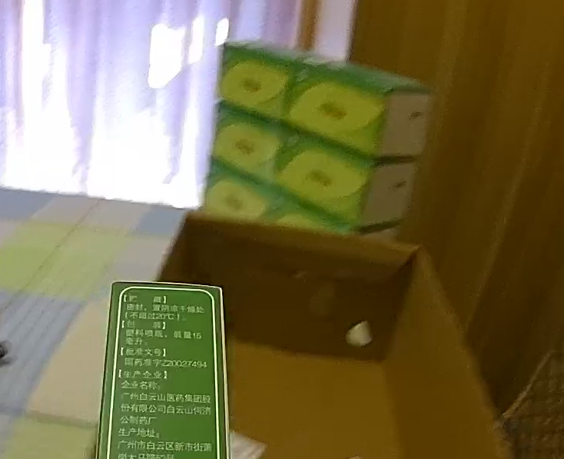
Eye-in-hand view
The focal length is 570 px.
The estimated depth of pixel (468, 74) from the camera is 78 cm.
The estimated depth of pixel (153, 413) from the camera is 11 cm.
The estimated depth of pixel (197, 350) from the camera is 12 cm.
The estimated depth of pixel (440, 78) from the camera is 78 cm.
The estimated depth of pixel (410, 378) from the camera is 47 cm.
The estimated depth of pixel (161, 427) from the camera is 11 cm.
